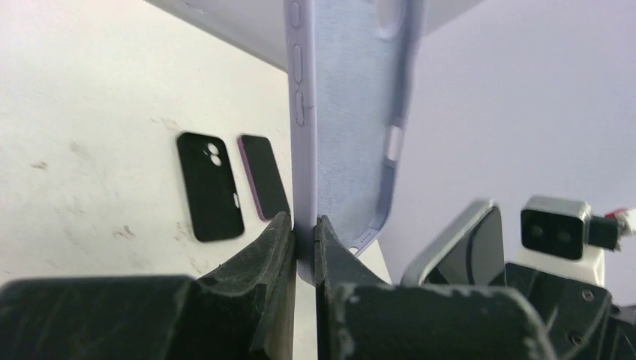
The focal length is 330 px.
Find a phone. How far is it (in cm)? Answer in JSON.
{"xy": [206, 169], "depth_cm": 44.6}
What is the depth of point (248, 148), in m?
0.53
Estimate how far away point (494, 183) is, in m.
0.71
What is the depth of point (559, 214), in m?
0.24
